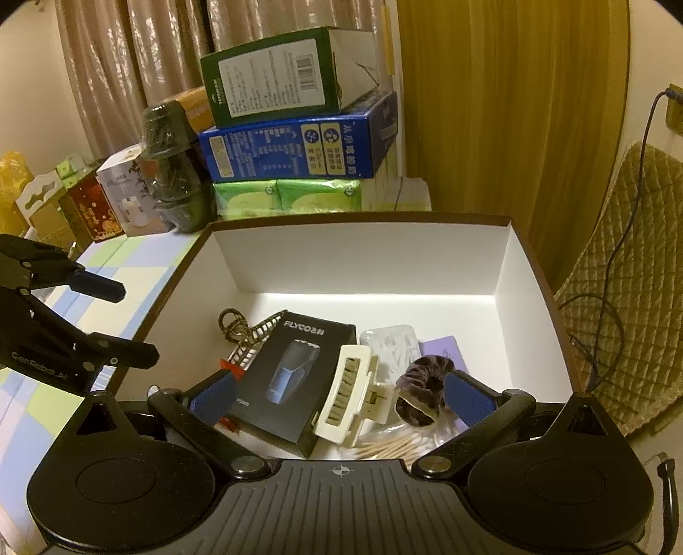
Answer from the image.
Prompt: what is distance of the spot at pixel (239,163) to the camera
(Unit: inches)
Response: 17.8

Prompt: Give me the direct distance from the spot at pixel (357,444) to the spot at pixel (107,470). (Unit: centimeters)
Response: 22.1

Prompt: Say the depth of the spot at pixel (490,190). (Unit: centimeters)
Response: 60.0

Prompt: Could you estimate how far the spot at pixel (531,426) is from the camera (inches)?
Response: 3.0

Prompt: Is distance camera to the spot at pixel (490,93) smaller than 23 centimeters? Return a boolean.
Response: false

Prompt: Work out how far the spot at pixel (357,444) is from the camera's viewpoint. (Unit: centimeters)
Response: 23.8

